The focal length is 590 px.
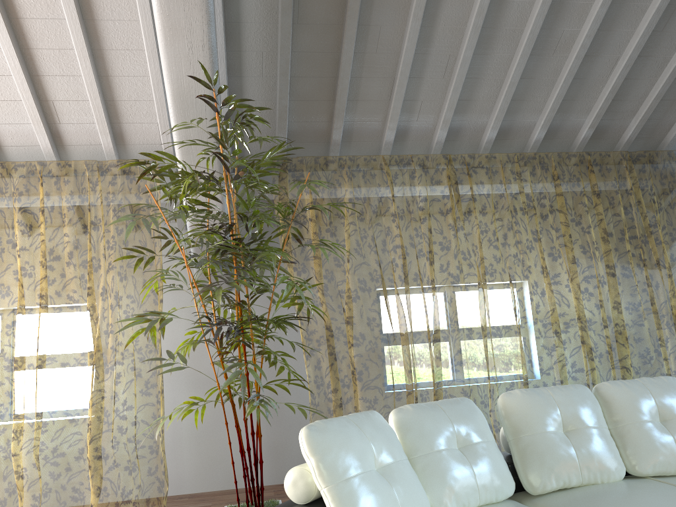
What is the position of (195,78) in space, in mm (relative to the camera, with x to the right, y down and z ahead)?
(-722, -886, 2972)

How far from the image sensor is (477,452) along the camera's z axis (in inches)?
93.4

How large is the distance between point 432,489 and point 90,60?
129 inches

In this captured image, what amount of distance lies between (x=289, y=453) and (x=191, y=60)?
3291 millimetres

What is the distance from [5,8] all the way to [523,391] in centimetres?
360

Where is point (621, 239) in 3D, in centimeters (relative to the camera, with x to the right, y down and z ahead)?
(479, -23, 989)

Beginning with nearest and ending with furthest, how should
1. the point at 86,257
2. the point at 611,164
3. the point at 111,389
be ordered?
the point at 611,164 → the point at 111,389 → the point at 86,257

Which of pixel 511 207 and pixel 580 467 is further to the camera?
pixel 511 207

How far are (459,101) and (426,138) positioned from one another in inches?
16.0

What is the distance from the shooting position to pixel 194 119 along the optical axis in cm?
341

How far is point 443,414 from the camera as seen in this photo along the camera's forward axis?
7.99ft

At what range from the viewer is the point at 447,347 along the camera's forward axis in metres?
9.76

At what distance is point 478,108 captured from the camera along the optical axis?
4605 mm

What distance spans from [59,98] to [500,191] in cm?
766

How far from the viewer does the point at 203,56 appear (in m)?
3.27

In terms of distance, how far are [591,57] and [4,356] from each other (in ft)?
37.0

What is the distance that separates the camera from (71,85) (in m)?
3.96

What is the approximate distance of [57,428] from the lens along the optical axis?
10815 mm

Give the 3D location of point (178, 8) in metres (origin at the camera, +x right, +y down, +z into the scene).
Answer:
(-0.82, -1.27, 3.02)

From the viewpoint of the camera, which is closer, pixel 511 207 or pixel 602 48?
pixel 602 48

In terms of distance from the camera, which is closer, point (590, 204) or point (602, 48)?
point (602, 48)

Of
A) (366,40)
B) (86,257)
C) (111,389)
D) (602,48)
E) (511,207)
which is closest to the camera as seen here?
(366,40)

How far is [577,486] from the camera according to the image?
2427 millimetres
